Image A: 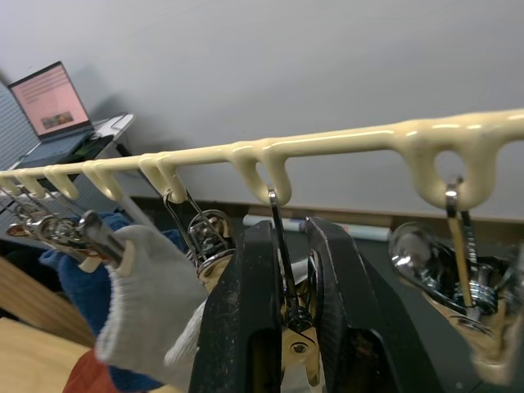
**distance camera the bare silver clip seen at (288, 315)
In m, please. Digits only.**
0.087

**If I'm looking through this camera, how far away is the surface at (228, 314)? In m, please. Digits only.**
0.063

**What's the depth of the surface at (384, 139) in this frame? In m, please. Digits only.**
0.077

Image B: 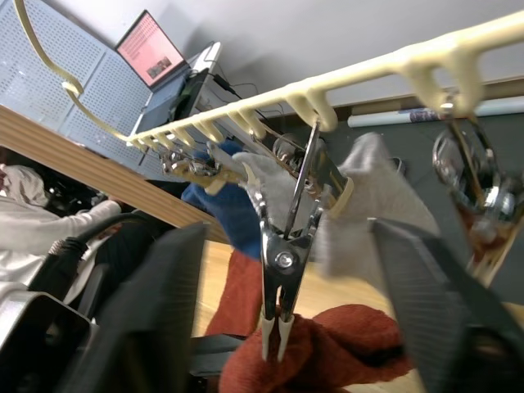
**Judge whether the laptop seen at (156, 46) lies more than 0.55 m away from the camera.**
Yes.

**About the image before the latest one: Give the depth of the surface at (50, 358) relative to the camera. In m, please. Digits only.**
0.406

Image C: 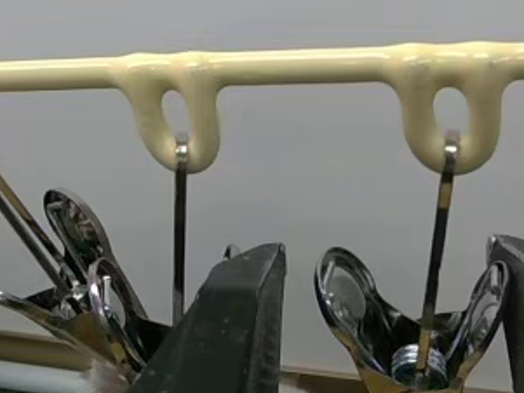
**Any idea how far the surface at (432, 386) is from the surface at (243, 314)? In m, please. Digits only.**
0.043

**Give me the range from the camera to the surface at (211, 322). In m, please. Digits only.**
0.076

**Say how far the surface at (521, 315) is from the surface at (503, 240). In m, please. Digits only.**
0.012

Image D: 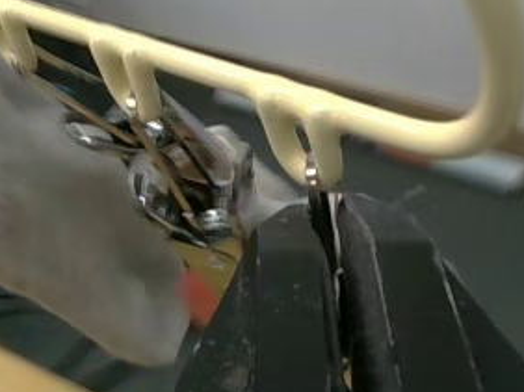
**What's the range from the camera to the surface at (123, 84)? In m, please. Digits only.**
0.119

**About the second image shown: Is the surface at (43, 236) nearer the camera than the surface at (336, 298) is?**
No.

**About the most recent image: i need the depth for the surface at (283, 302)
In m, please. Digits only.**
0.073

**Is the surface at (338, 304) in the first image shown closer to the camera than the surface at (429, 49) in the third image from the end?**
Yes.

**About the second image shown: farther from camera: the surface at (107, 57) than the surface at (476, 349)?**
Yes.

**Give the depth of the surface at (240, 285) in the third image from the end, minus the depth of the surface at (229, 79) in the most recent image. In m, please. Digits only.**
0.348

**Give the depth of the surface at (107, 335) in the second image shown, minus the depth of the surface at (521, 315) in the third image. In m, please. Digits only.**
-0.025

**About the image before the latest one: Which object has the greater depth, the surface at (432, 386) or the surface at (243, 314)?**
surface at (432, 386)

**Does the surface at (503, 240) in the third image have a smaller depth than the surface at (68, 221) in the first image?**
Yes.

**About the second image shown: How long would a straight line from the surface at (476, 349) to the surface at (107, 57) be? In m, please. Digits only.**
1.829

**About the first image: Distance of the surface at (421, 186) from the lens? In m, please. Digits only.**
0.083

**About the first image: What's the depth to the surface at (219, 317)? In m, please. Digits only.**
0.063

